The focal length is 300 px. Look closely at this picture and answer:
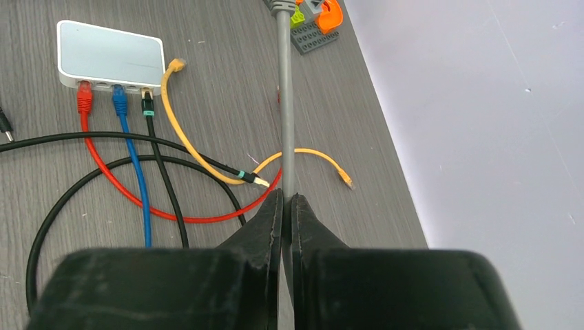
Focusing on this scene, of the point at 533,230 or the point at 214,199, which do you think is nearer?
the point at 214,199

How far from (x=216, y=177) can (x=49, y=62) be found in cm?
21.4

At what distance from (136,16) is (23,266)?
1.026 feet

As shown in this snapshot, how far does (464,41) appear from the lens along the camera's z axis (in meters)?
0.507

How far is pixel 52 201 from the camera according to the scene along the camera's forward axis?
0.278 meters

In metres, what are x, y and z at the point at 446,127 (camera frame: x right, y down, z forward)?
(0.281, -0.071, 0.544)

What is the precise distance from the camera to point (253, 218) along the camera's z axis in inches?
4.16

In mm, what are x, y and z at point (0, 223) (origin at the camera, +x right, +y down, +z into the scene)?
(-252, 49, 254)

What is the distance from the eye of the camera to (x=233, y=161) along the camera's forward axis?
0.398 m

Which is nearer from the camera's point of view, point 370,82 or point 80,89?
point 80,89

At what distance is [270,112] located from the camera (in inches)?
18.04

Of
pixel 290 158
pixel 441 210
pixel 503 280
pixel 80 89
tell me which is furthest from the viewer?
pixel 441 210

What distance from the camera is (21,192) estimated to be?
0.268 m

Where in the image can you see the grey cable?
(283,103)

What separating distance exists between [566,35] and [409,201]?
338 mm

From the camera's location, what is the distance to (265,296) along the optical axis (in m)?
0.053

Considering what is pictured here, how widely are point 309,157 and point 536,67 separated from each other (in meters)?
0.360

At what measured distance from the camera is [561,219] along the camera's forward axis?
427 mm
